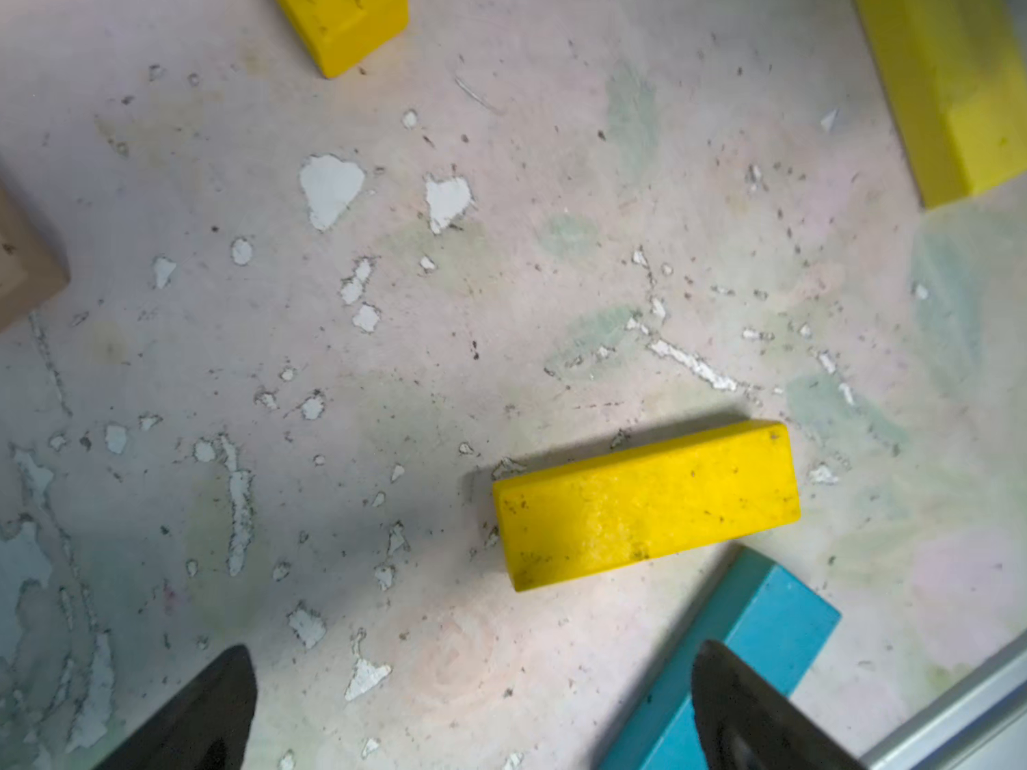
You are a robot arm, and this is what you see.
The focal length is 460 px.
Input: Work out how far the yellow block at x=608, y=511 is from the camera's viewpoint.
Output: The yellow block at x=608, y=511 sits about 13 centimetres away.
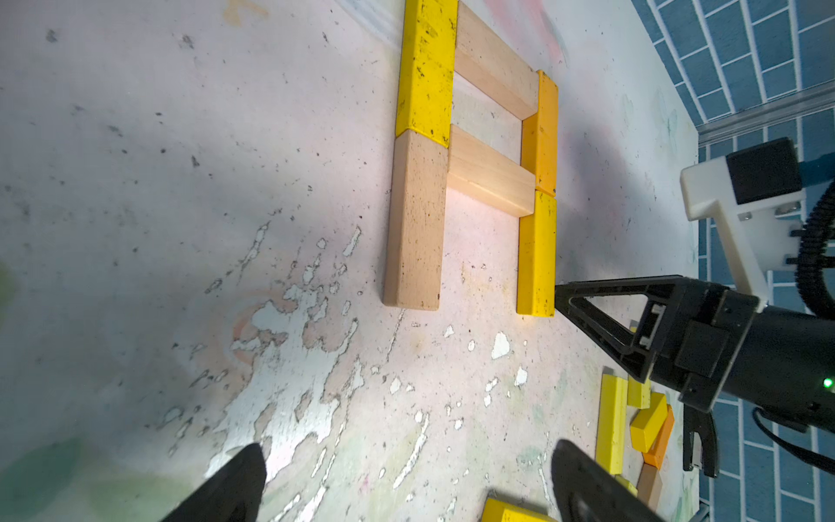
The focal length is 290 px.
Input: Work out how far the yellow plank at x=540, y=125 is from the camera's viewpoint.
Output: The yellow plank at x=540, y=125 sits about 23 centimetres away.
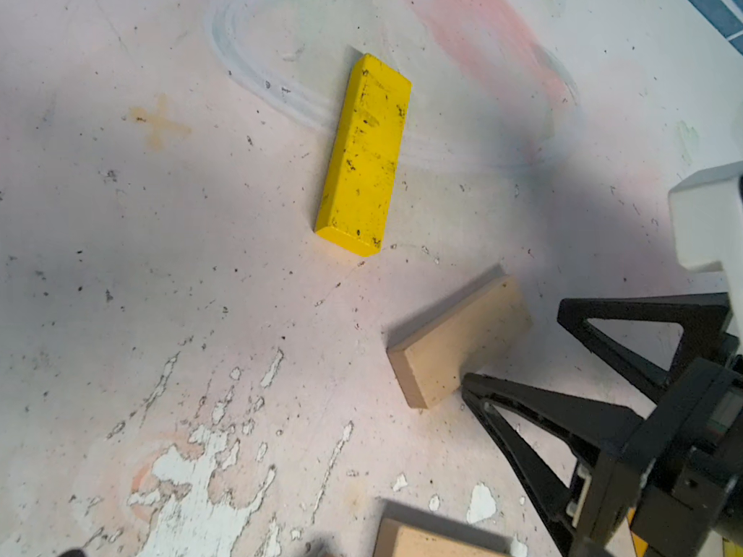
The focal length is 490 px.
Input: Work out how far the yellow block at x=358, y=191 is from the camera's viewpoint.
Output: The yellow block at x=358, y=191 sits about 23 centimetres away.
